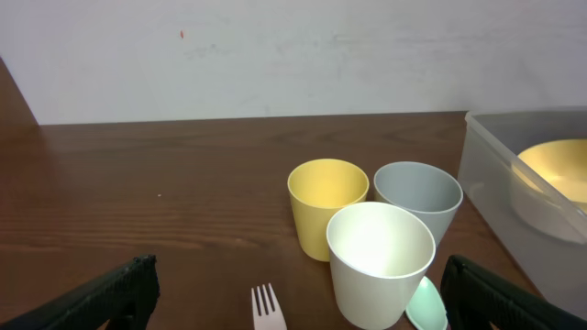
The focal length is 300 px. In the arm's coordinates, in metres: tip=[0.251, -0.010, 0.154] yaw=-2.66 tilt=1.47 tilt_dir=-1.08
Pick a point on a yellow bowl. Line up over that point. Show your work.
Yellow bowl: at (559, 160)
Going straight down, the gripper lands: below the image
Offset right in the image ≈ 0.307 m
Offset up in the image ≈ 0.234 m
Image right, in the arm's axes = (cos(yaw), sin(yaw)) = (cos(-2.66), sin(-2.66)) = (-0.886, -0.463)
Image up, in the arm's axes = (-sin(yaw), cos(yaw)) = (0.463, -0.886)
Move = offset right × image right + offset up × image up = 0.307 × (-0.886, -0.463) + 0.234 × (0.463, -0.886) = (-0.164, -0.349) m
New position = tip + move = (0.251, -0.010) + (-0.164, -0.349) = (0.087, -0.359) m
Distance to move = √((-0.164)² + (-0.349)²) = 0.386 m
Lined up before the move (within 0.02 m)? 0.386 ≥ 0.02, so no
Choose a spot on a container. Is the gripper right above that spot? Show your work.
Container: at (485, 157)
Going straight down, the gripper lands: below the image
Offset right in the image ≈ 0.201 m
Offset up in the image ≈ 0.211 m
Image right, in the arm's axes = (cos(yaw), sin(yaw)) = (cos(-2.66), sin(-2.66)) = (-0.886, -0.463)
Image up, in the arm's axes = (-sin(yaw), cos(yaw)) = (0.463, -0.886)
Move = offset right × image right + offset up × image up = 0.201 × (-0.886, -0.463) + 0.211 × (0.463, -0.886) = (-0.080, -0.280) m
New position = tip + move = (0.251, -0.010) + (-0.080, -0.280) = (0.171, -0.290) m
Distance to move = √((-0.080)² + (-0.280)²) = 0.291 m
Lined up (within 0.02 m)? 0.291 ≥ 0.02, so no
